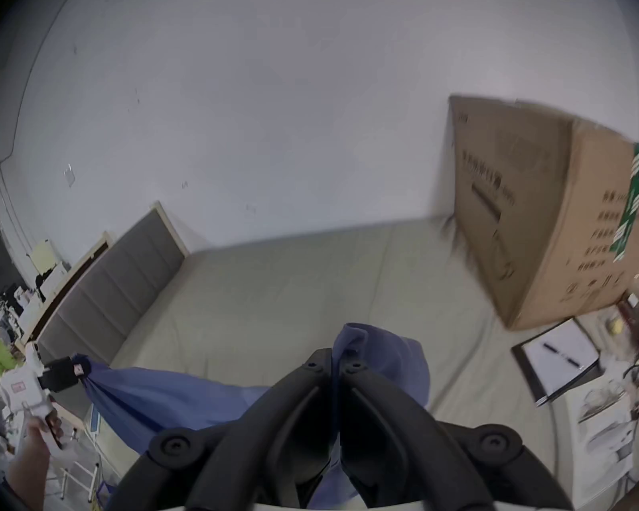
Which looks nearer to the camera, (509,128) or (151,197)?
(509,128)

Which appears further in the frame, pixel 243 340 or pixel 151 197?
pixel 151 197

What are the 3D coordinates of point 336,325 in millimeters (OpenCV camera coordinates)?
(44, 194, 606)

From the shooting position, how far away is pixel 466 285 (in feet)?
1.897

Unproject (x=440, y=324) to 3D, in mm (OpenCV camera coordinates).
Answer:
(311, 178, 512)

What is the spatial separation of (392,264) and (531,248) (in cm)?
45.4

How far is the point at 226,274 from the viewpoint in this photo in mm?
970

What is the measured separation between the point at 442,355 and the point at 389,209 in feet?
2.166

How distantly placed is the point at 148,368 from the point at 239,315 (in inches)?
17.23

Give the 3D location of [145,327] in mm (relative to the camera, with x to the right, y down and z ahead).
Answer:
(-808, 325, 821)

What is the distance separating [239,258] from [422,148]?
93.3cm

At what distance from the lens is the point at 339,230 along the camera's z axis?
100.4 cm

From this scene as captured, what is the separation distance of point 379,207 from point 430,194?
0.226 metres

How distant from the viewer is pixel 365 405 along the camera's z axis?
0.066 metres

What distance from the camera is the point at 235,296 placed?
0.823 metres

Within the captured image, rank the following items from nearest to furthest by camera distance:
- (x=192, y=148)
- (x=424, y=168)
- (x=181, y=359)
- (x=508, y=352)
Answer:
(x=508, y=352) < (x=181, y=359) < (x=424, y=168) < (x=192, y=148)

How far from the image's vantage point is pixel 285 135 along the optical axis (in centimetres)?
81.7

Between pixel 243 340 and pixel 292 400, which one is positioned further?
pixel 243 340

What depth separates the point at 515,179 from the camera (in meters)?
0.350

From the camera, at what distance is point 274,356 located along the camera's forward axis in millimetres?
570

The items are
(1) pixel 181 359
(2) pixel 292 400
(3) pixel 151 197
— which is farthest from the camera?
(3) pixel 151 197

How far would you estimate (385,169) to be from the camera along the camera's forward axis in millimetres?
837

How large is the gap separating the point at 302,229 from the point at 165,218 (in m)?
0.839
